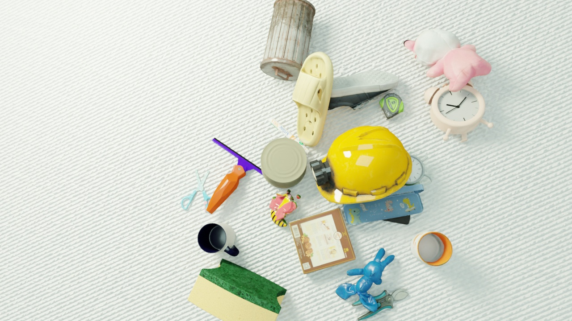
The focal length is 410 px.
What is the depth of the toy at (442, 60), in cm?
109.3
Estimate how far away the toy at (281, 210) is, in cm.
112.0
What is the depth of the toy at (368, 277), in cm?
105.6
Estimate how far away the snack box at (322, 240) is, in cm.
109.7
